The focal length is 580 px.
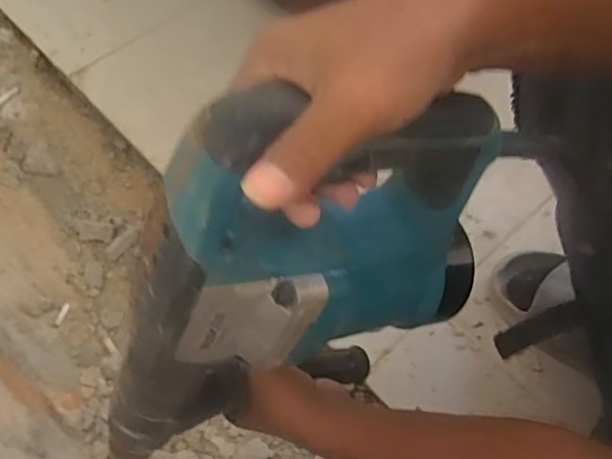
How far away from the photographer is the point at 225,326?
32.5cm

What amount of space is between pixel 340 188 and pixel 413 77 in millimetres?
79

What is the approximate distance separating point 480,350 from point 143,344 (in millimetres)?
442

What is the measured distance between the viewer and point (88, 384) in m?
0.666

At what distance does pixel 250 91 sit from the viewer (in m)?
0.246

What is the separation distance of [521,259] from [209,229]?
53.6 cm

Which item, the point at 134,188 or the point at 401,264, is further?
the point at 134,188

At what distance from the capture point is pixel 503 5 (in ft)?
0.813

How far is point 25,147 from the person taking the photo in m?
0.835

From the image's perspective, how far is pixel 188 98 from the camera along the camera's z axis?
2.777ft

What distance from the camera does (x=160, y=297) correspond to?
0.306m

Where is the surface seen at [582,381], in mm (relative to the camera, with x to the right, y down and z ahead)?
(308, 170, 644)

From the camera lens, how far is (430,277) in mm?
387

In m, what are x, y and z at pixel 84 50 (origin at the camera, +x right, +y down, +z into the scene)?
(-0.334, -0.269, 0.885)

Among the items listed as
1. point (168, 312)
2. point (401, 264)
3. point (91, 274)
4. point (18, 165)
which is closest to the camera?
point (168, 312)

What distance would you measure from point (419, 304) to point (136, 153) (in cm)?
55.4

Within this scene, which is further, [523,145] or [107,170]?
[107,170]

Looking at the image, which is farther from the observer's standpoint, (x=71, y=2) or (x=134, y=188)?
(x=71, y=2)

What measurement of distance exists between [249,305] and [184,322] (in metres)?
0.038

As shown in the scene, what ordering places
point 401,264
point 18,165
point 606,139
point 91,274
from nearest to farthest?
1. point 401,264
2. point 606,139
3. point 91,274
4. point 18,165

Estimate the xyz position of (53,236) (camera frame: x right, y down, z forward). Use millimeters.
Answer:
(-335, 9, 767)

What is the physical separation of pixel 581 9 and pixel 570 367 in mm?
495

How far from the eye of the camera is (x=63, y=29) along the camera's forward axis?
0.901 metres
